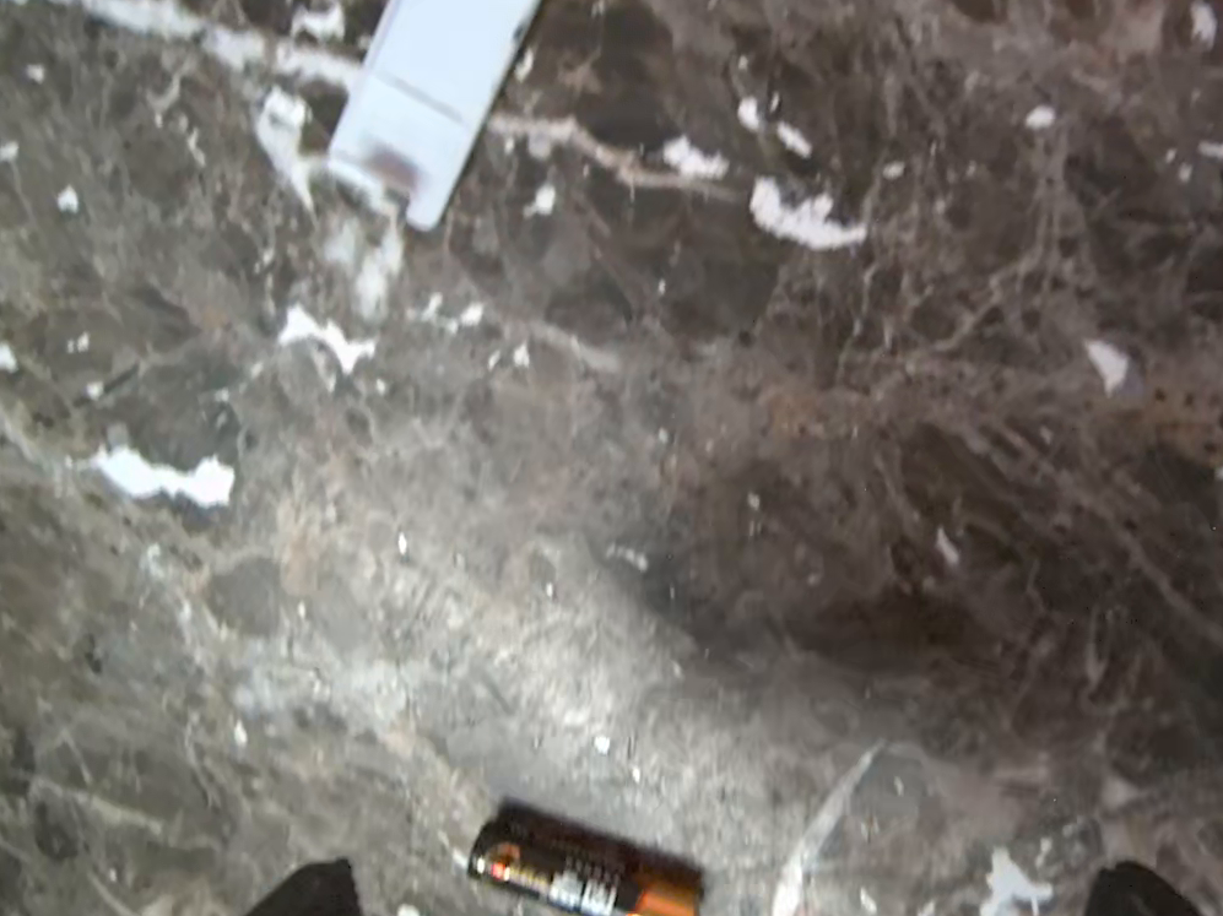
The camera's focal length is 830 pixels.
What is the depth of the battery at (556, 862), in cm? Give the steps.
Physical span ≈ 4.2 cm
Opposite edges: (479, 835), (697, 912)
Span in pixels = √((697 − 479)² + (912 − 835)²) = 231 px
Depth = focal length × physical span ÷ span in pixels = 830 × 4.2 ÷ 231 = 15.1 cm
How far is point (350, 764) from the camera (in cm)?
16.4
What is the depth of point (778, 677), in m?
0.15
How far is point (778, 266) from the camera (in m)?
0.15
